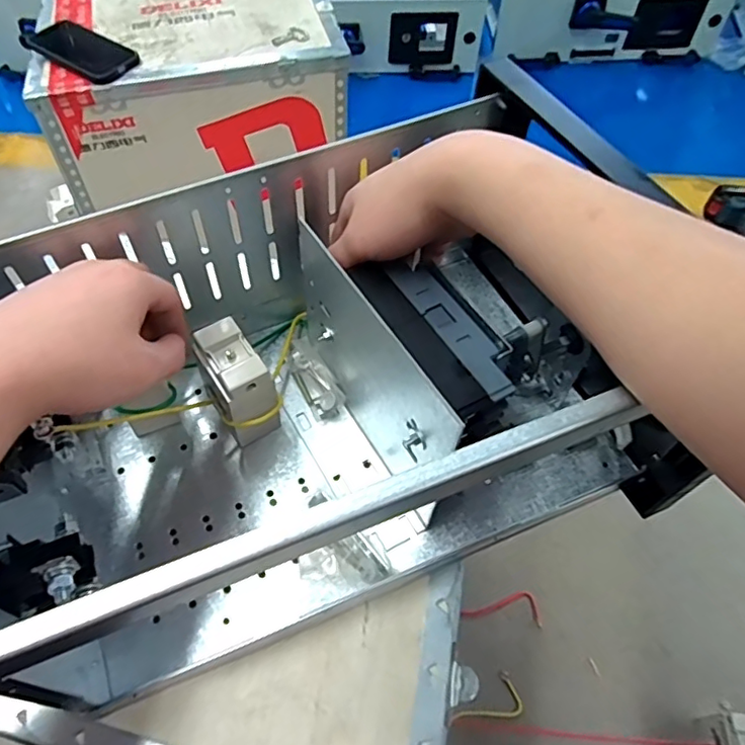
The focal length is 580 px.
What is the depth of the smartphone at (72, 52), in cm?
82.3
